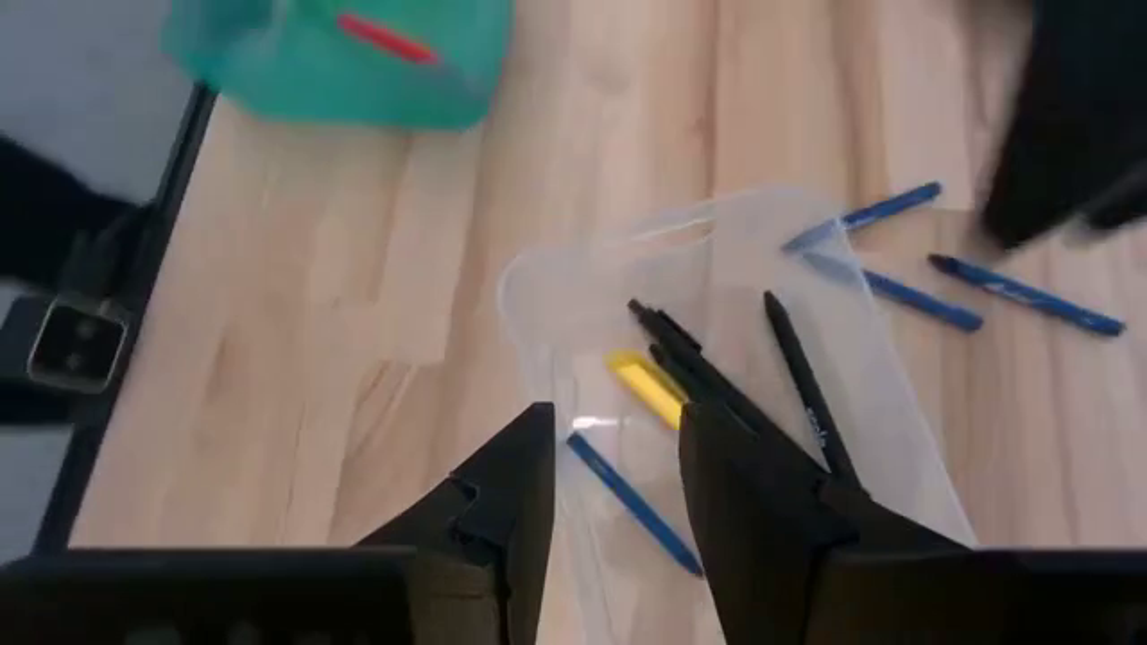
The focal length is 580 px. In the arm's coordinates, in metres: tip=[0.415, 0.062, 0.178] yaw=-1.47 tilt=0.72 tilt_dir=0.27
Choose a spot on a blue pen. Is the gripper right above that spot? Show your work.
Blue pen: at (626, 502)
Spot straight below the gripper: (647, 492)
Offset right in the picture: about -0.011 m
Offset up in the picture: about -0.005 m
Picture right, in the arm's axes = (cos(yaw), sin(yaw)) = (cos(-1.47), sin(-1.47)) = (0.101, -0.995)
Picture up, in the arm's axes = (-sin(yaw), cos(yaw)) = (0.995, 0.101)
Move = offset right * picture right + offset up * picture up = -0.011 * (0.101, -0.995) + (-0.005) * (0.995, 0.101) = (-0.006, 0.010) m
Target = tip + move = (0.415, 0.062) + (-0.006, 0.010) = (0.409, 0.072) m
Length of the move = sqrt((-0.006)^2 + 0.010^2) = 0.012 m
Lined up (within 0.02 m)? 0.012 < 0.02, so yes
